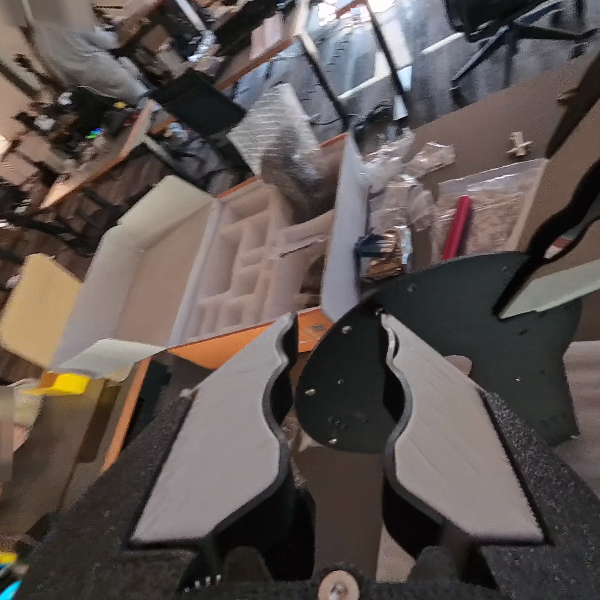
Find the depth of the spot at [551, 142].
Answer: about 154 mm
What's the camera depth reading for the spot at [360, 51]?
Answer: about 3469 mm
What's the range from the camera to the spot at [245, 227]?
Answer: about 686 mm
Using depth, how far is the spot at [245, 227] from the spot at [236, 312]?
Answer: about 173 mm
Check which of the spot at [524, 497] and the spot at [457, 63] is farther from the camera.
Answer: the spot at [457, 63]
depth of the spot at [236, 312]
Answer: about 588 mm
